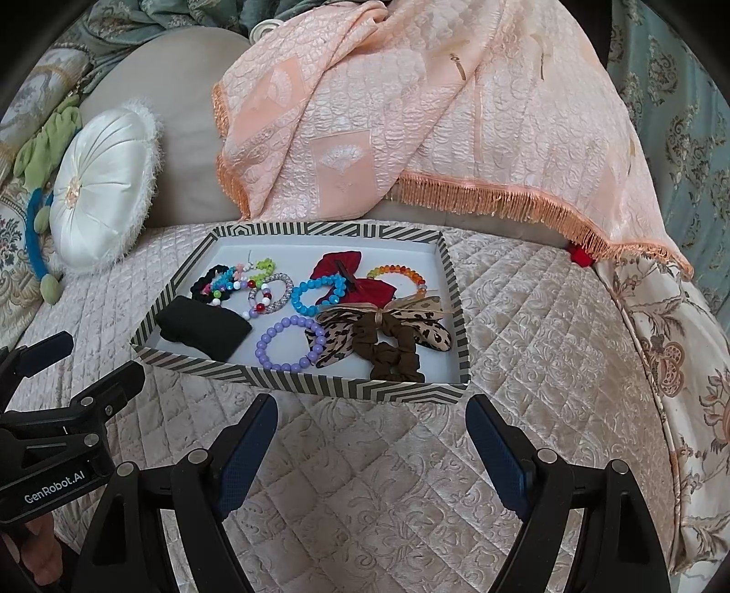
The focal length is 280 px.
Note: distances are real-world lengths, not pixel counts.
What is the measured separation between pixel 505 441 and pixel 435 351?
7.27 inches

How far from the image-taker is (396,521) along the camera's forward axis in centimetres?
16.0

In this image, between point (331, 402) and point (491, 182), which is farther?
point (491, 182)

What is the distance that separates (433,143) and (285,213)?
26.4cm

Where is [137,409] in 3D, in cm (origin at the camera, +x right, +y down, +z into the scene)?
(-23.3, 8.7, 20.3)

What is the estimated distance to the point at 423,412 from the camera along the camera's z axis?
0.733 ft

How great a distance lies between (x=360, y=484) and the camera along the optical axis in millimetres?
182

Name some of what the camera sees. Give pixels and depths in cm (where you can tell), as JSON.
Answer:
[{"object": "white round pillow", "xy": [100, 192]}, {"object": "shallow black-and-white striped box", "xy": [292, 381], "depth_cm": 21.3}, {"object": "orange bracelet", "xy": [397, 269]}, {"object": "purple bead bracelet", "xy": [289, 342]}, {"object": "peach fringed blanket", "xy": [410, 114], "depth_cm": 30.9}, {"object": "red bow", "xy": [351, 273]}]

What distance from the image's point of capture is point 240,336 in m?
0.255

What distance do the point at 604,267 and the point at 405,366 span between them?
0.493 meters

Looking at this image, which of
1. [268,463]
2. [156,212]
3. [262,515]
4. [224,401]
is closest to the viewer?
[262,515]

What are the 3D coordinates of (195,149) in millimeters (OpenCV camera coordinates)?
(-335, -340, 393)

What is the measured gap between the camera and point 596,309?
1.057 feet

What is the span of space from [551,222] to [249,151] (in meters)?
0.519

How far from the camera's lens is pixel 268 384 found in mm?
225

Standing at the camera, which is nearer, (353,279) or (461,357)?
(461,357)

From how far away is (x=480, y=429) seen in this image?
0.096m

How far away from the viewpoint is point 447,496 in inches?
6.79
